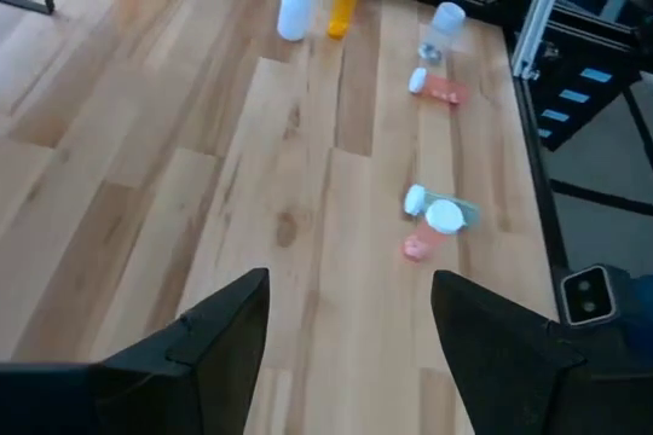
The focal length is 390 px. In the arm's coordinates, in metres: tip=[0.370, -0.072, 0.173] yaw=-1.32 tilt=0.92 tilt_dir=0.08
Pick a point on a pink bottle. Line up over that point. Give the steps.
Pink bottle: pixel (443, 222)
Going straight down, the gripper lands at: (277, 391)
Error right in the image ≈ 0.109 m
Error up in the image ≈ 0.111 m
Image right, in the arm's axes = (cos(yaw), sin(yaw)) = (cos(-1.32), sin(-1.32)) = (0.248, -0.969)
Image up, in the arm's axes = (-sin(yaw), cos(yaw)) = (0.969, 0.248)
Move = error right × image right + error up × image up = 0.109 × (0.248, -0.969) + 0.111 × (0.969, 0.248) = (0.135, -0.078) m
New position = tip + move = (0.370, -0.072) + (0.135, -0.078) = (0.505, -0.150) m
Length of the move = √(0.135² + (-0.078)²) = 0.156 m
Already lined up (within 0.02 m)? 0.156 ≥ 0.02, so no
